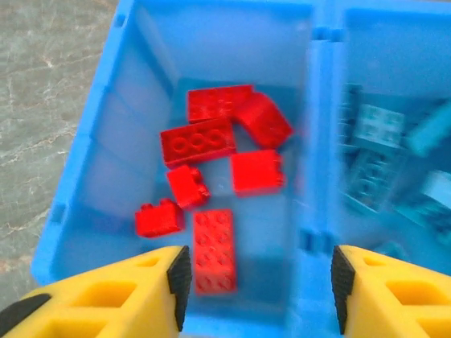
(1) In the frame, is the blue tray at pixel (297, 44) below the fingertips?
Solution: no
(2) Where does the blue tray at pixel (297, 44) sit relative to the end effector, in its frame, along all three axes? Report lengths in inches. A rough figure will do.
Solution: 1 inch to the right; 1 inch up; 8 inches forward
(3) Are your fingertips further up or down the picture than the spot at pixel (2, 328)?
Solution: up
